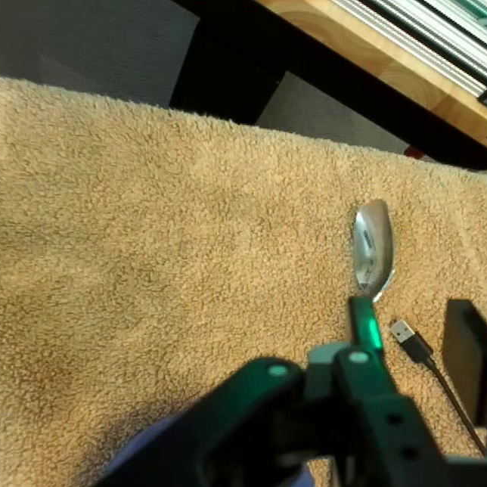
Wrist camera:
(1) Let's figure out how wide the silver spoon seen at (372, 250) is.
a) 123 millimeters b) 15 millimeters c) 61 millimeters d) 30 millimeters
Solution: d
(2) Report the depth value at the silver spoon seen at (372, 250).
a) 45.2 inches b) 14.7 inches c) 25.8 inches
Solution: b
